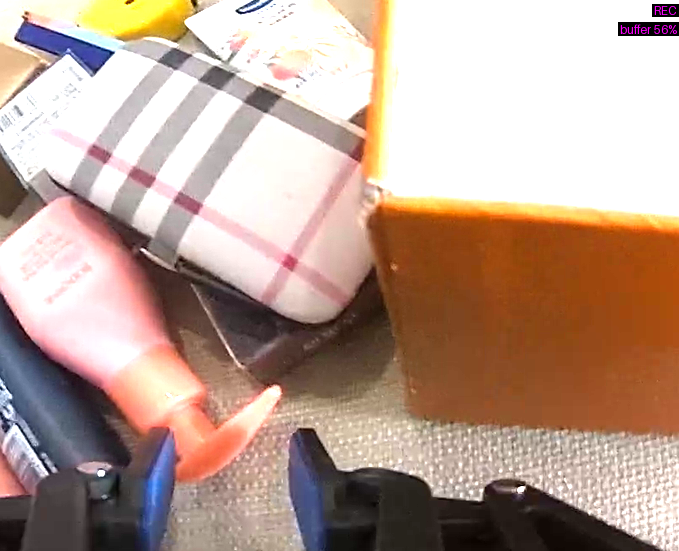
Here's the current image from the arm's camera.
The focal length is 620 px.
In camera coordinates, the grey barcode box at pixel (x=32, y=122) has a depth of 214 mm.
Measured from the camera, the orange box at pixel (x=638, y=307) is 100 mm away.
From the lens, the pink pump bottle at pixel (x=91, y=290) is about 191 mm away.
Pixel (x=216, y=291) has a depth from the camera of 190 mm.
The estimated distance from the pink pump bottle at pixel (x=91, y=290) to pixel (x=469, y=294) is 132 mm.
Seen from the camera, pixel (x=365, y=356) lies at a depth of 196 mm.
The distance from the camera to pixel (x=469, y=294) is 106 mm.
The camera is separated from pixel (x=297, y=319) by 177 mm.
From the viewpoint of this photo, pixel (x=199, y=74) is 196 mm away.
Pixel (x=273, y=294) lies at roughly 175 mm from the camera.
